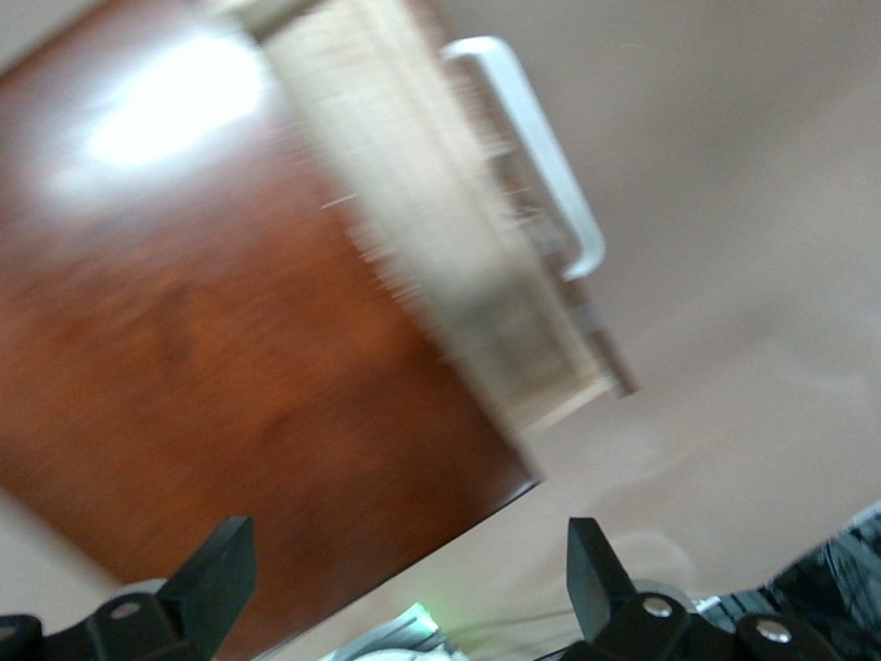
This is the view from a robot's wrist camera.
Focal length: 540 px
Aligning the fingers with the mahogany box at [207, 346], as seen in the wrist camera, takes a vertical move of 46 millimeters up.
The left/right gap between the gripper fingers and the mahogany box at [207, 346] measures 118 millimeters to the left.
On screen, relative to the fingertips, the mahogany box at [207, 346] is higher.
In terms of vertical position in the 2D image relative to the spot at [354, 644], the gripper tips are further up.
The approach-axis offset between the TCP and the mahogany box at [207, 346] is 127 millimeters.
